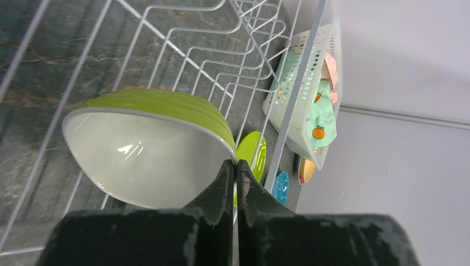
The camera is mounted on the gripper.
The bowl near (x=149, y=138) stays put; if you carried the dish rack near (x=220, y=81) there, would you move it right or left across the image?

left

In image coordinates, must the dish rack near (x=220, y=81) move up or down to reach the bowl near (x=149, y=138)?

down

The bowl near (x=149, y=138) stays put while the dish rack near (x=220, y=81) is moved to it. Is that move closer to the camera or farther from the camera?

closer

